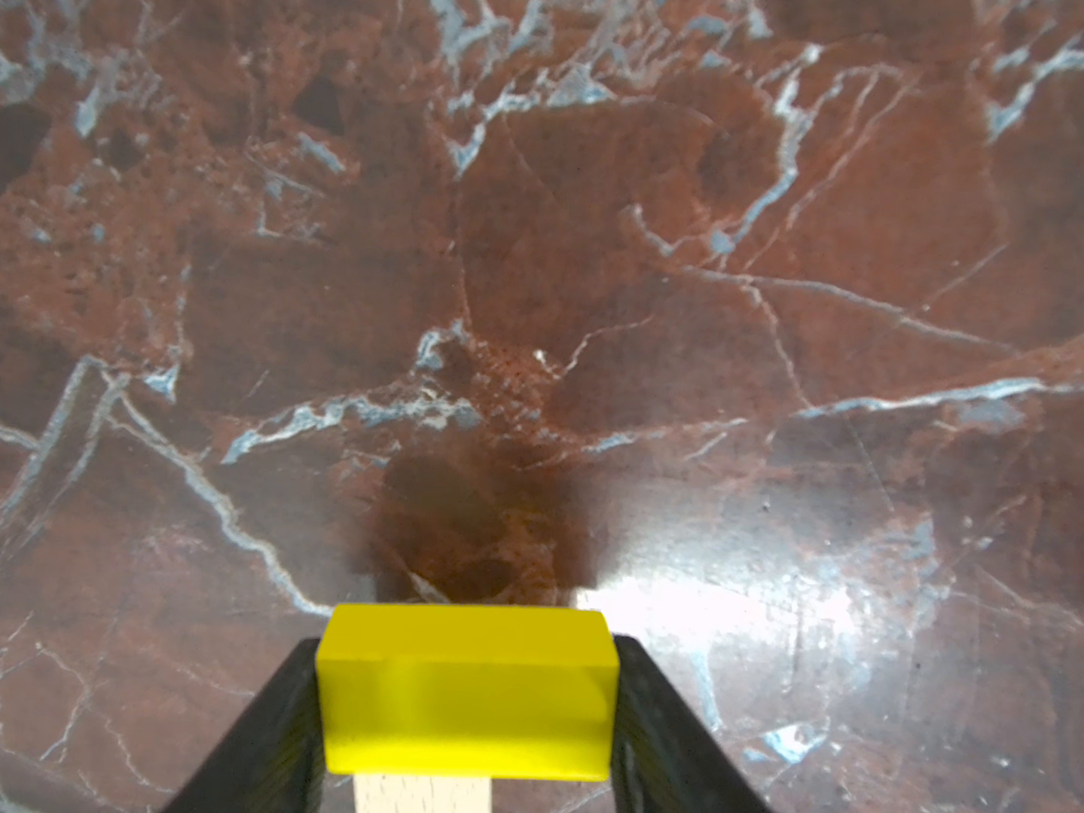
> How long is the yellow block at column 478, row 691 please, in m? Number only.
0.050
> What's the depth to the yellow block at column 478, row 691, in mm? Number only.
84
